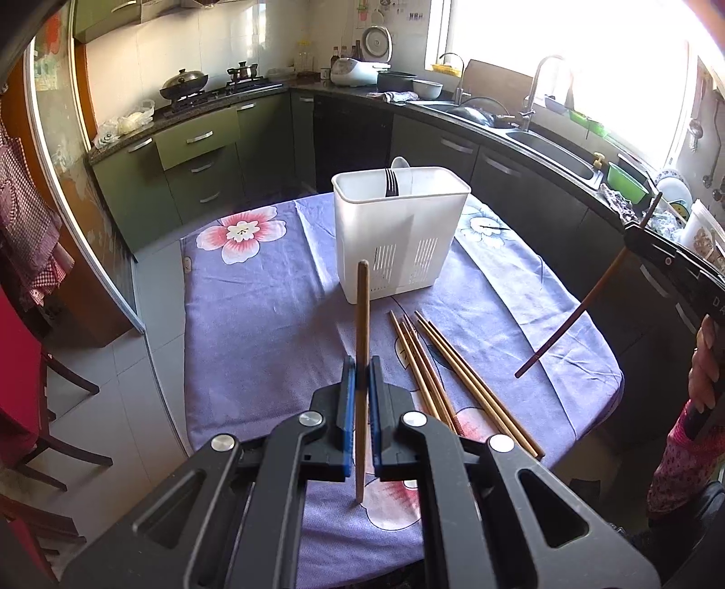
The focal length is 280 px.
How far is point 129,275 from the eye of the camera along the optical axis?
1.185 metres

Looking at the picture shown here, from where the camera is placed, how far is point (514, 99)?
90.5 centimetres

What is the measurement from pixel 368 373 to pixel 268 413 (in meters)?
0.203

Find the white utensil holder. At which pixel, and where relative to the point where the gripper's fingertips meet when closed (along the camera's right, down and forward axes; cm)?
(399, 231), offset (4.1, -10.3, 15.1)

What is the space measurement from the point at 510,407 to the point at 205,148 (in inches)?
65.06

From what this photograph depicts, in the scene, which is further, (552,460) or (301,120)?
(301,120)

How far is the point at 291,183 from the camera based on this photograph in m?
1.862

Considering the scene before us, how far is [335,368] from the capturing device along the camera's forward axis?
0.303m

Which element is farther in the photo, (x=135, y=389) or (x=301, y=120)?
(x=301, y=120)

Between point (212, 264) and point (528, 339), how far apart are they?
1.599ft

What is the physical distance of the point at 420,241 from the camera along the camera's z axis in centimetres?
30.5

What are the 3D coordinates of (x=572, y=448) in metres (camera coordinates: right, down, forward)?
(0.262, 0.188, 0.231)

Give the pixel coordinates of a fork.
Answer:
(390, 183)

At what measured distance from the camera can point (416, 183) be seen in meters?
0.303

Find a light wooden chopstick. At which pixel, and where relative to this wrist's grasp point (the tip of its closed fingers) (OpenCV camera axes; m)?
[362, 326], offset (0.001, -0.022, -0.012)

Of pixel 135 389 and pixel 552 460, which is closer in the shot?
pixel 552 460

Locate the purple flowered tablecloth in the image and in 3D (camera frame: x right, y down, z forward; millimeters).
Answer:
(254,326), at (-133, 38, 333)

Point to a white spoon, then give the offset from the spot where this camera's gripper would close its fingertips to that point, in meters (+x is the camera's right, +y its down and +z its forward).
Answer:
(399, 162), offset (0.042, -0.180, 0.144)

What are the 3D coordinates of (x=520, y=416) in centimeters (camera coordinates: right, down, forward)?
(18.8, 14.1, 26.7)

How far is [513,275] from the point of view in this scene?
416 mm

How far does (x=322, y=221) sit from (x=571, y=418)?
497 millimetres

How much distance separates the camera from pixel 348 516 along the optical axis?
0.658ft
